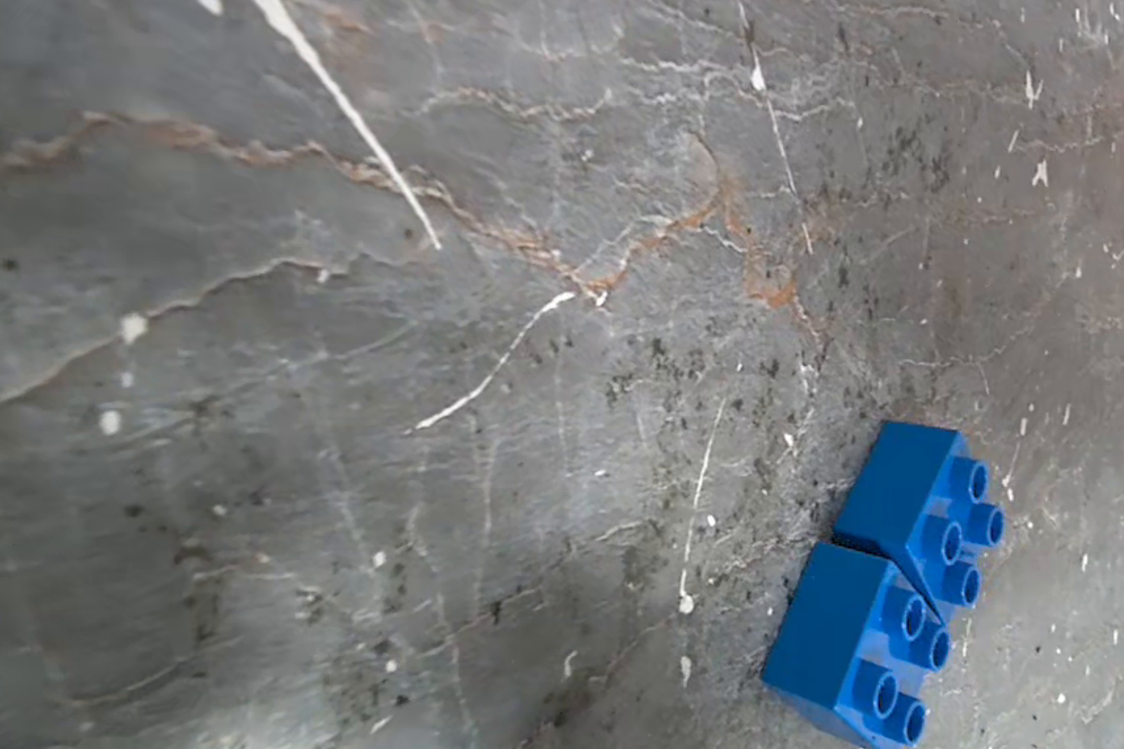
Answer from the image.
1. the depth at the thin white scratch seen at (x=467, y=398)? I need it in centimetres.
about 12.6cm
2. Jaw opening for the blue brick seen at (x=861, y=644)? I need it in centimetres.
about 3.5cm
